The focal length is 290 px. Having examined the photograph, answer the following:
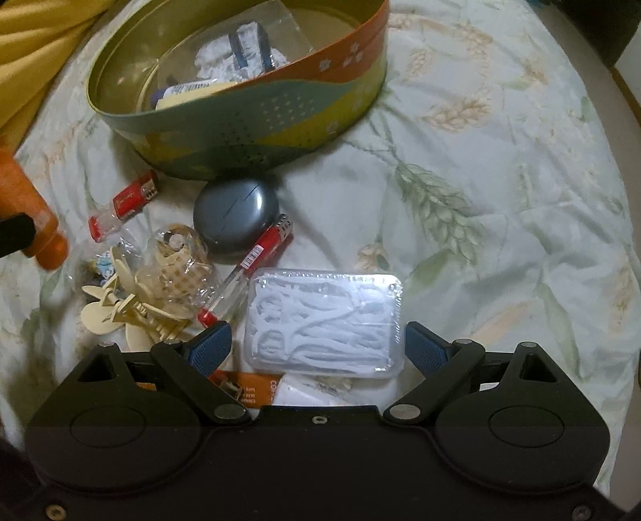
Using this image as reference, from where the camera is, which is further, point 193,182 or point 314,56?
point 193,182

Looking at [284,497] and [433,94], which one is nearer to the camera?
[284,497]

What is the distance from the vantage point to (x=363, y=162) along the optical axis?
163mm

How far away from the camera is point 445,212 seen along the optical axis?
0.509ft

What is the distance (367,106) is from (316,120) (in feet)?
0.16

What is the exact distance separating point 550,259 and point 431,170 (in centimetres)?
10.1

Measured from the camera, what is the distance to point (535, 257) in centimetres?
14.6

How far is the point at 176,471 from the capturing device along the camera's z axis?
0.04 meters

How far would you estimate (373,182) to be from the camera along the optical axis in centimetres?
16.1

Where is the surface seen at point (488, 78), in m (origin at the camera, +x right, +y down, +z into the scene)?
(0.138, -0.162, 0.160)

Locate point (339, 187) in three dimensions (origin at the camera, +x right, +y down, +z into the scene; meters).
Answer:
(0.013, -0.053, 0.162)

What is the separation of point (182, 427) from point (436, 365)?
0.281 feet

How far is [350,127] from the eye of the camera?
0.554 feet

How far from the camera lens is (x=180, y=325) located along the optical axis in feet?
0.48

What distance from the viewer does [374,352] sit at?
0.12m

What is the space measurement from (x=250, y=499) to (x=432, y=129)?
202 mm

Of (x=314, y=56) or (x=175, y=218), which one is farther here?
(x=175, y=218)
